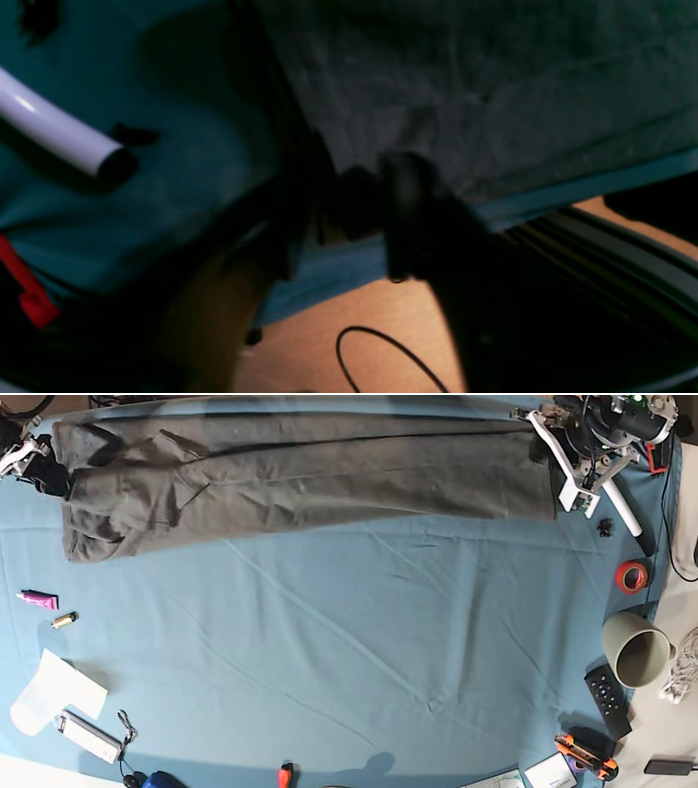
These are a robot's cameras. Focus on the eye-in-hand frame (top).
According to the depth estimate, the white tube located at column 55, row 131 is 12.1 cm from the camera.
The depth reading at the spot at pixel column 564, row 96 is 14.6 cm.
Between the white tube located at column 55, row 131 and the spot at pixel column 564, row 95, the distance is 23.1 cm.
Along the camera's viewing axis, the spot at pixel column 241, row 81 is 13.2 cm out.
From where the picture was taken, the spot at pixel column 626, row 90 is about 14.6 cm away.
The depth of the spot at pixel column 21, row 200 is 14.0 cm.
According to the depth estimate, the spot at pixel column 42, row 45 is 12.2 cm from the camera.
